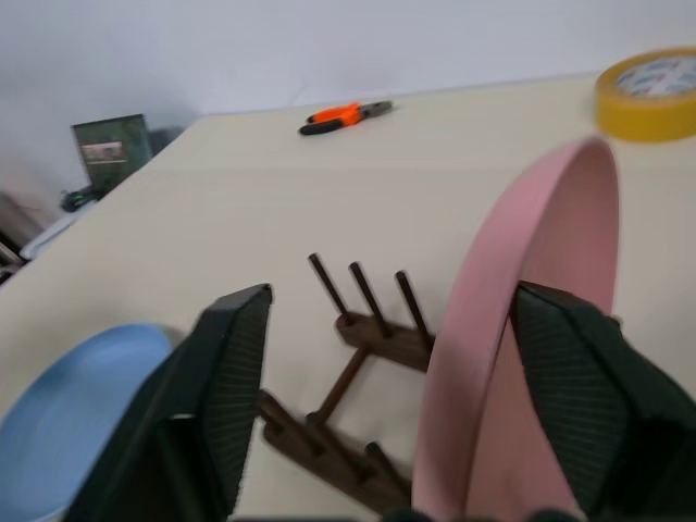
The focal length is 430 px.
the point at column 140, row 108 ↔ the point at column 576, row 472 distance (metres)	1.071
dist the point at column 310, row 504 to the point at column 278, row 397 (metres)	0.084
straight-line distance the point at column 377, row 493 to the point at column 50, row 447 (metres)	0.321
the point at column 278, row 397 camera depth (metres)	0.336
